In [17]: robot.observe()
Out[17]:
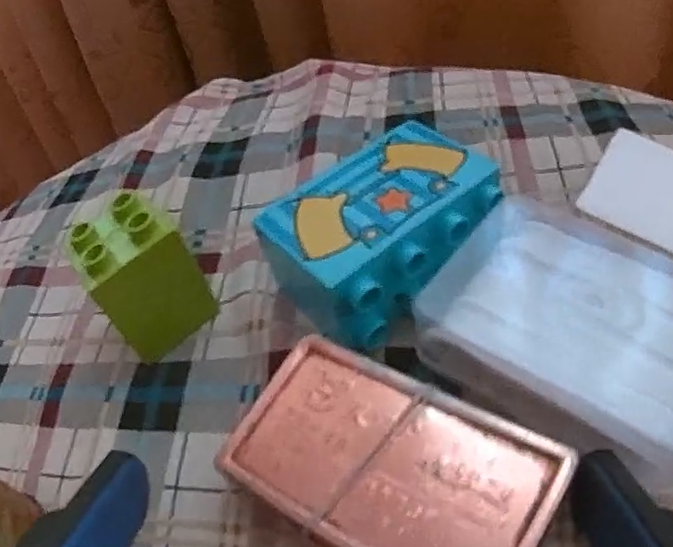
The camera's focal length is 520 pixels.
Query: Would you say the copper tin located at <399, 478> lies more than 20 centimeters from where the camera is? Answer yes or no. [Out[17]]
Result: No
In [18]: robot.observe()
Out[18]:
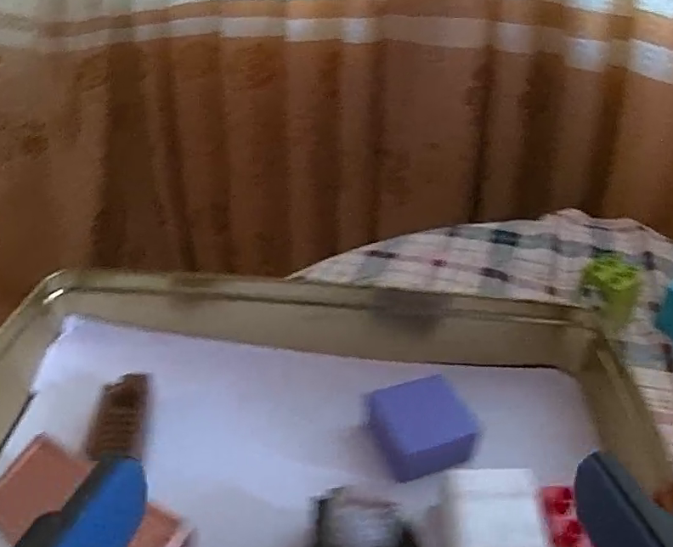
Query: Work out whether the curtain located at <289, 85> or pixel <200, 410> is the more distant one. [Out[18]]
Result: Measured from the camera, the farther of the curtain located at <289, 85> and pixel <200, 410> is the curtain located at <289, 85>.
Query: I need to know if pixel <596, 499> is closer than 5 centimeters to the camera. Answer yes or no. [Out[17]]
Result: No
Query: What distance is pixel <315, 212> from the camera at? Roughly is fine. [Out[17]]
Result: The z-distance from the camera to pixel <315, 212> is 14 centimeters.
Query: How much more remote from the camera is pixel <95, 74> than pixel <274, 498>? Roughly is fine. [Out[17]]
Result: The distance from the camera to pixel <95, 74> exceeds that to pixel <274, 498> by 31 centimeters.
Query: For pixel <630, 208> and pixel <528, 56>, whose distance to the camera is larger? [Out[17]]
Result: When pixel <630, 208> and pixel <528, 56> are compared by camera distance, the farther is pixel <528, 56>.
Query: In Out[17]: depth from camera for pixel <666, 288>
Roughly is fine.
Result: The z-distance from the camera to pixel <666, 288> is 11 centimeters.
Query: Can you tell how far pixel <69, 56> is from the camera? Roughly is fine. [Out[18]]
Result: The distance between the camera and pixel <69, 56> comes out to 91 centimeters.
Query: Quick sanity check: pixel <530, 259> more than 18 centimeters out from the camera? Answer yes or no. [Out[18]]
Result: Yes
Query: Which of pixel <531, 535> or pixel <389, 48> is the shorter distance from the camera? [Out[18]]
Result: Of pixel <531, 535> and pixel <389, 48>, nearest the camera position is pixel <531, 535>.
